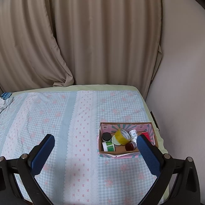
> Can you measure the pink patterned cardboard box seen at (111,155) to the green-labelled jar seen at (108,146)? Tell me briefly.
Around 2.0 inches.
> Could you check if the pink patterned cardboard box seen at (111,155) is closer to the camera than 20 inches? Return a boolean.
True
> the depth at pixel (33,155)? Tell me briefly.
Around 2.3 inches.
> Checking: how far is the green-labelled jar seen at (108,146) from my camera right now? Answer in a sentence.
It's roughly 17.3 inches from the lens.
